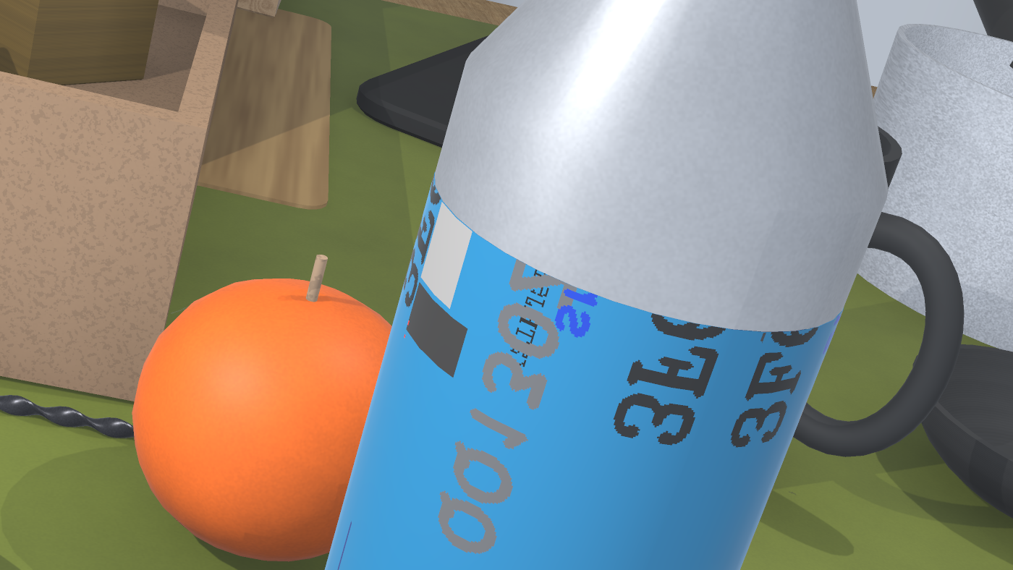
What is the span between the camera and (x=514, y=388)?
229 mm

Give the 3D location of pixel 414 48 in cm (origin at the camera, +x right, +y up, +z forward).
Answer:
(-4.7, 12.3, 79.4)

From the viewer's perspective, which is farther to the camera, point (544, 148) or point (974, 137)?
point (974, 137)

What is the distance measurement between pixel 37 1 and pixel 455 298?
14.65 inches

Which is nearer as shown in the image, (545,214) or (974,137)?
(545,214)

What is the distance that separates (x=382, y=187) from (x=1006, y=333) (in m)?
0.255

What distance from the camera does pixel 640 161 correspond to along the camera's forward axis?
8.39 inches

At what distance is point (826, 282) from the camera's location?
0.751ft

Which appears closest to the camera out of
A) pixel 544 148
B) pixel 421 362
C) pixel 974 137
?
pixel 544 148

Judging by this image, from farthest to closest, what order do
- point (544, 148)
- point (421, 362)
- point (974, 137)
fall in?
1. point (974, 137)
2. point (421, 362)
3. point (544, 148)

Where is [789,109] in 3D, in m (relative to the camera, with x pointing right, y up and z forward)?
(0.040, 0.025, 0.217)

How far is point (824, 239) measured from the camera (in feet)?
0.731

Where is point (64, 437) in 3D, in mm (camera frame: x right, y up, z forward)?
(-105, -36, 365)

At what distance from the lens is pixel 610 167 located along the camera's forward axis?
0.702ft

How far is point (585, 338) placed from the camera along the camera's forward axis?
0.730 feet

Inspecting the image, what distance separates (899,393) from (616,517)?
7.86 inches

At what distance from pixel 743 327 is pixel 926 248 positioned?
0.193 meters

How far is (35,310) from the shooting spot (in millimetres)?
374

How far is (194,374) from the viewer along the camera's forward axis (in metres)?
0.316

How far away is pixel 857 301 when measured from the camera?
619 mm

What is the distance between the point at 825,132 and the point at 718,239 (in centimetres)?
2.3

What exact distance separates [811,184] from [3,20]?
42.3 centimetres
